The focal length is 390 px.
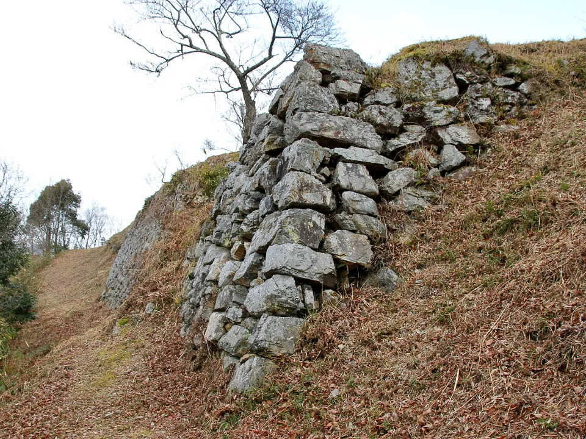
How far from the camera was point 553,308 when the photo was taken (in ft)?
12.2

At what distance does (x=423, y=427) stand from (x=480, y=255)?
2.50 metres

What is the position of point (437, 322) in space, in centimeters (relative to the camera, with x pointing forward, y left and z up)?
(443, -163, -116)

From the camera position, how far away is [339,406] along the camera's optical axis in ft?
12.9

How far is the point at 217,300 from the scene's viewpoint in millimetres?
6145

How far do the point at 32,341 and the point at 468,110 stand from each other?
409 inches

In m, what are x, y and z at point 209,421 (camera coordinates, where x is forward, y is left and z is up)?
(4.50, 0.95, -2.31)

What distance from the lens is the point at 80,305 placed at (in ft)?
38.0

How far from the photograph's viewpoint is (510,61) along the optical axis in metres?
7.89

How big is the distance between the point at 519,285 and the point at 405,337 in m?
1.33

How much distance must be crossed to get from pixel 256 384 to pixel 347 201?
116 inches

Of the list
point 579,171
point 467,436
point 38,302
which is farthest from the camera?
point 38,302

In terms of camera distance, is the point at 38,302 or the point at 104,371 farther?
the point at 38,302

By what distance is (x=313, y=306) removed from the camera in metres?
5.14

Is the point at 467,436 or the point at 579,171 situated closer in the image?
the point at 467,436

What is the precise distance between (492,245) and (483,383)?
2.10 m

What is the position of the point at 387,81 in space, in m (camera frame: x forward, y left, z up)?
(7.62, -1.84, 2.68)

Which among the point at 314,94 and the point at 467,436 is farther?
the point at 314,94

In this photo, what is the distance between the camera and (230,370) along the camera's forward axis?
201 inches

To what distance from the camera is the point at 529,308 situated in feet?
12.8

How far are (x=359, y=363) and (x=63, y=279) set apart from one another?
17.2m

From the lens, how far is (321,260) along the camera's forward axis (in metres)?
5.42

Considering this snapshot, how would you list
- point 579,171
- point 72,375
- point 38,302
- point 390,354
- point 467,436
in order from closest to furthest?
1. point 467,436
2. point 390,354
3. point 579,171
4. point 72,375
5. point 38,302
